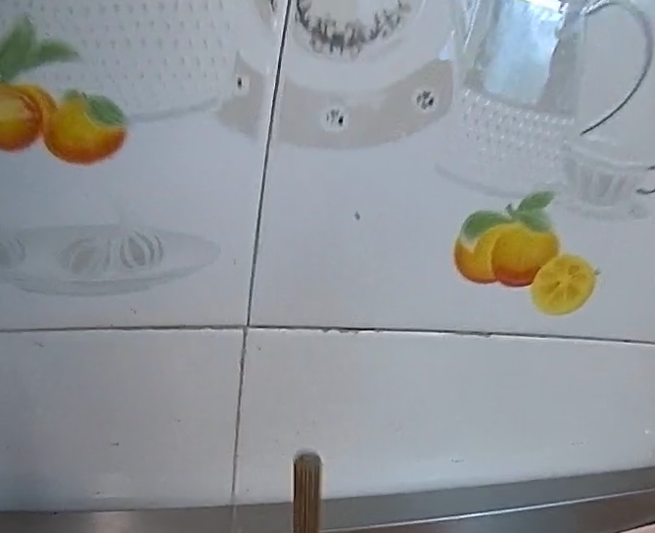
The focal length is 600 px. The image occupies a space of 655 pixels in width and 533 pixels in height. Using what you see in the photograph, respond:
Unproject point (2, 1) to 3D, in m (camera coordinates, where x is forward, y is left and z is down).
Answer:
(0.203, 0.127, -0.115)

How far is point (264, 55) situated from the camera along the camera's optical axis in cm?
24.3

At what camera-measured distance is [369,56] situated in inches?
10.02

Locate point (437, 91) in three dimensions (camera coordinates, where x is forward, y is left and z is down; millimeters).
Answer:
(268, -49, -82)

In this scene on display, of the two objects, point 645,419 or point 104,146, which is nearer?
point 104,146

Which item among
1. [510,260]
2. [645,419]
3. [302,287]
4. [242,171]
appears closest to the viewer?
[242,171]

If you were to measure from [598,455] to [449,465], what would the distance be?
12.8 centimetres

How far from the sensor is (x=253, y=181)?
0.26 metres

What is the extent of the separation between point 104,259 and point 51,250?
0.079ft

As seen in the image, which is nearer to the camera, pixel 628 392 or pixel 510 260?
pixel 510 260

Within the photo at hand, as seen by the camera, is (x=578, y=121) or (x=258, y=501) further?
(x=258, y=501)

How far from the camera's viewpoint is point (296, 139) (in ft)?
0.85

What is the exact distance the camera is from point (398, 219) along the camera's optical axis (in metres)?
0.28

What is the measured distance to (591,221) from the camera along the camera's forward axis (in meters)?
0.32

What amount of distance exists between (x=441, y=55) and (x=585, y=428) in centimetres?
26.5

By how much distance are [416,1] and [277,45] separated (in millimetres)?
65

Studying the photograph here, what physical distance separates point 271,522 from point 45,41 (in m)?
0.27

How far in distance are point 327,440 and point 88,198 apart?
17.9cm

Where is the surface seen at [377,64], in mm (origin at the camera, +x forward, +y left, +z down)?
(257, -21, -90)

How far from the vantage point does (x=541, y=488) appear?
37.1 centimetres

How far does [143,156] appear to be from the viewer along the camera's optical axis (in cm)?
24.3

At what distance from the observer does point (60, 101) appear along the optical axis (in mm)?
225

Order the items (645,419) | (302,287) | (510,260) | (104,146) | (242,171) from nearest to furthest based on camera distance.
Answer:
(104,146) < (242,171) < (302,287) < (510,260) < (645,419)
